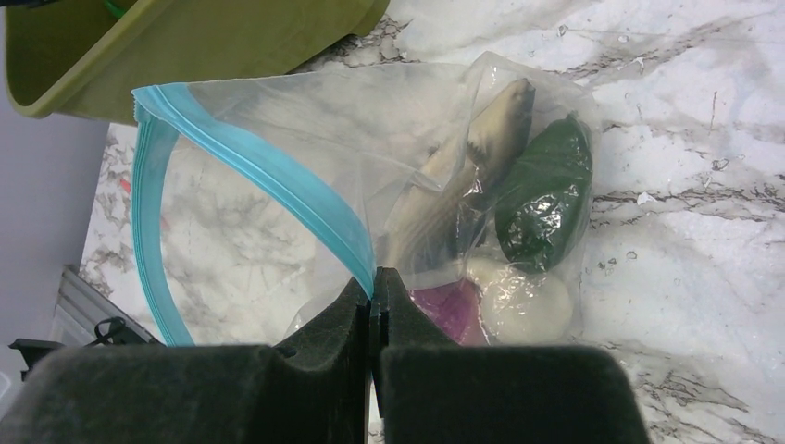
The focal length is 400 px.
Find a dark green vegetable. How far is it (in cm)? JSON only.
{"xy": [543, 205], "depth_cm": 24.5}
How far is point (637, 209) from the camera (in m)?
0.26
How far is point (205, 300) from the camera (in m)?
0.48
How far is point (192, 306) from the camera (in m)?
0.49
